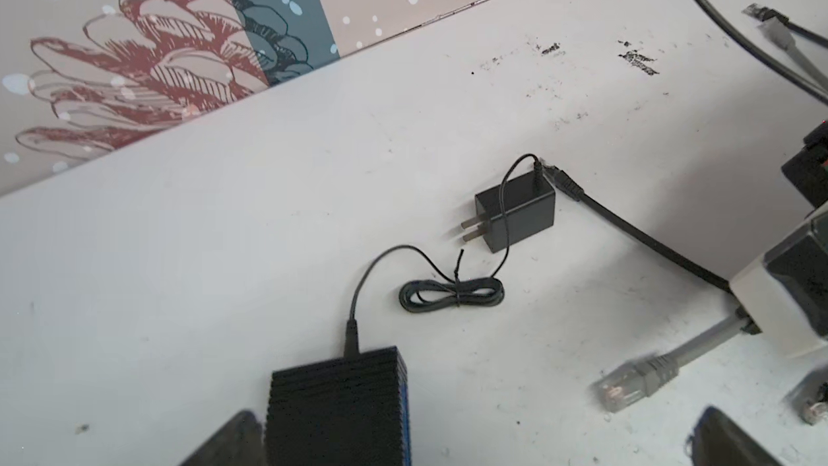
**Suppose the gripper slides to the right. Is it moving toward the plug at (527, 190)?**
Yes

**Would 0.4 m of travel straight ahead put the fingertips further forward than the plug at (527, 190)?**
Yes

